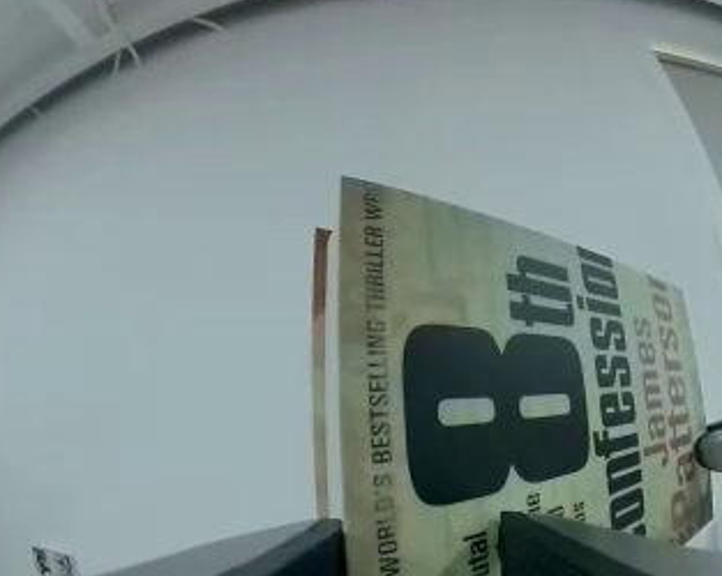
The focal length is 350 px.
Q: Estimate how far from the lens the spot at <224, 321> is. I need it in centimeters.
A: 123.2 centimeters
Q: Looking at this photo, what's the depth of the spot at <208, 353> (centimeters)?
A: 119.7 centimeters
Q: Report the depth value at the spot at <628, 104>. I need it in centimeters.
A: 135.3 centimeters
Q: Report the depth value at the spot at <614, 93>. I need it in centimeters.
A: 137.8 centimeters
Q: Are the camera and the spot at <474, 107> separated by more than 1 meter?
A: yes
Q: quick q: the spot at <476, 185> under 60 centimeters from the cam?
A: no
